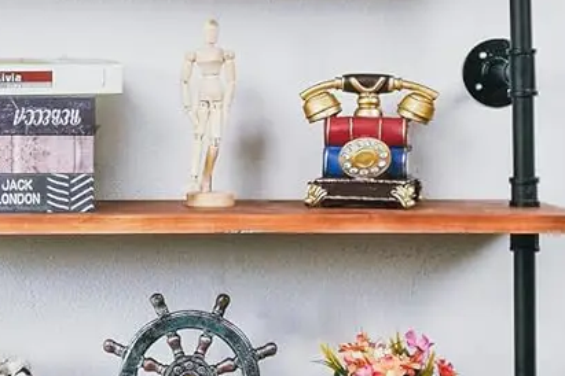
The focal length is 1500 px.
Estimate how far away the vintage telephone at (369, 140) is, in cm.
178.6
